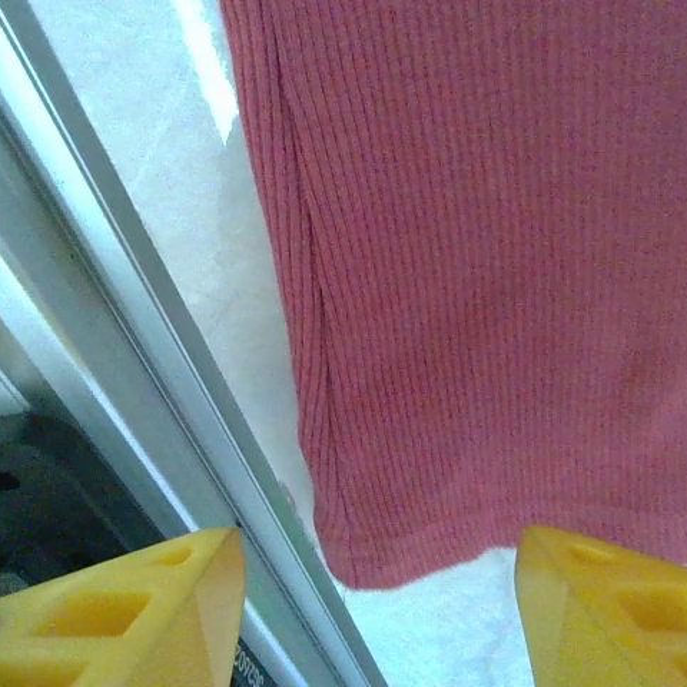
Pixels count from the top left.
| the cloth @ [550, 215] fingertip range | 61 millimeters |
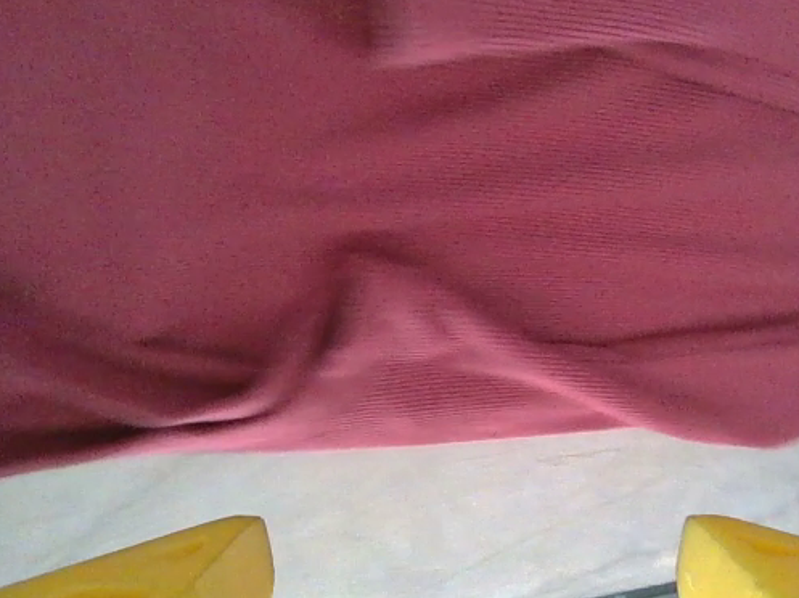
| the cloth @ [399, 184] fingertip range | 114 millimeters |
